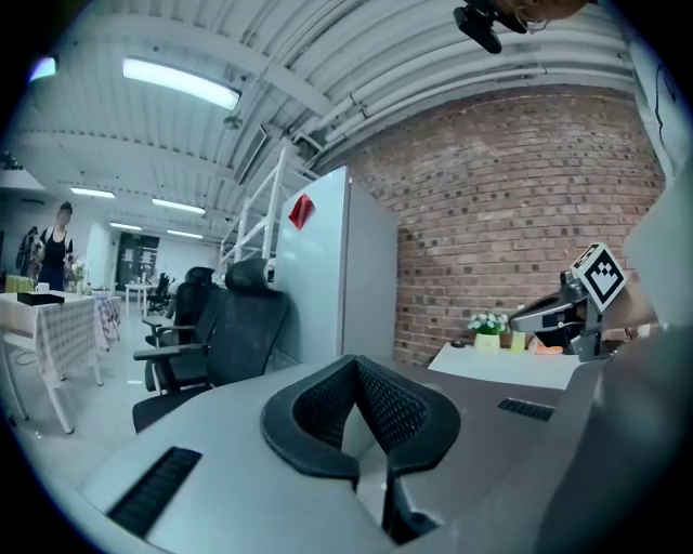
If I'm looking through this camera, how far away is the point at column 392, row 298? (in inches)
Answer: Around 36.6 inches.
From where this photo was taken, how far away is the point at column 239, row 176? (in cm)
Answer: About 189.1 centimeters.
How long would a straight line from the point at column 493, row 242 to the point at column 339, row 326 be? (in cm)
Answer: It's about 88.4 centimeters.
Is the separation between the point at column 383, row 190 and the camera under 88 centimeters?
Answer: nope
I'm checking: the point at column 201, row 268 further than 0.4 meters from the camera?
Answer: yep
